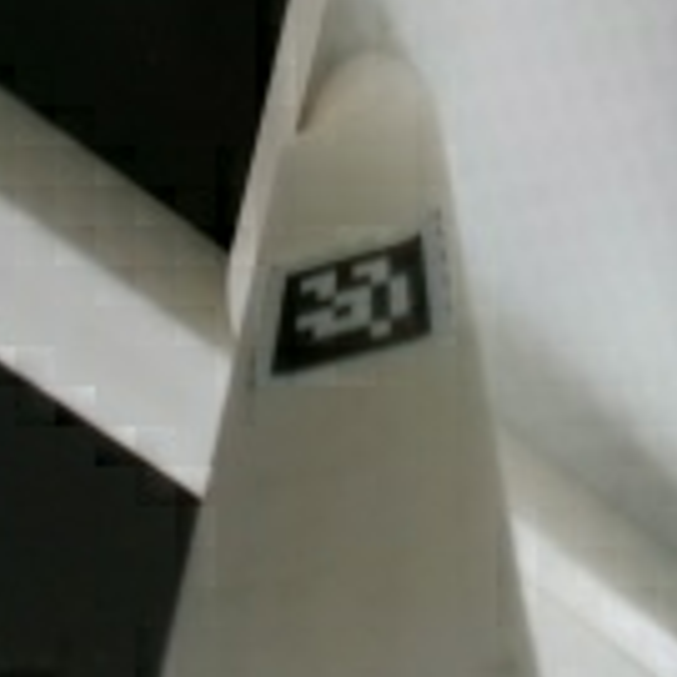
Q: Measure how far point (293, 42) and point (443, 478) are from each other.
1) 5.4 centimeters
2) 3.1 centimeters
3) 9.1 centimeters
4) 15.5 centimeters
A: 3
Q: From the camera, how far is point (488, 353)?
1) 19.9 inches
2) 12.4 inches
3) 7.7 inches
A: 3
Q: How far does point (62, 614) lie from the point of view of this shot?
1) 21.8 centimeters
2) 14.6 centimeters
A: 1
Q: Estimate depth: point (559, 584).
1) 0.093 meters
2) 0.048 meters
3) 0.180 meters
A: 3
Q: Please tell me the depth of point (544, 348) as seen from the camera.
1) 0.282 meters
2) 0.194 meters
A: 2
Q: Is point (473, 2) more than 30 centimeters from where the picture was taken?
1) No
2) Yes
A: 1
